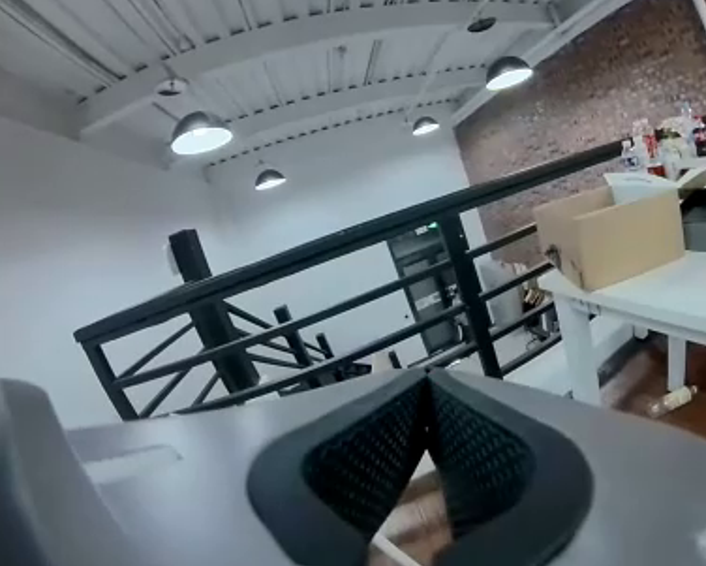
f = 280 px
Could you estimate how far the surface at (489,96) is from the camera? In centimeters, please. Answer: Close to 406.3 cm.
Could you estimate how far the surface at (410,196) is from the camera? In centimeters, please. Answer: Close to 566.4 cm.
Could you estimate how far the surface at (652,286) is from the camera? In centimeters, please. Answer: Close to 29.6 cm.
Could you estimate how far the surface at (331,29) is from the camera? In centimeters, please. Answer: Close to 207.2 cm.
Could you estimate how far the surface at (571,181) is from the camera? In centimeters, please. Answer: Close to 312.4 cm.
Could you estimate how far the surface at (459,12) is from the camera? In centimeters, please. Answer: Close to 202.5 cm.
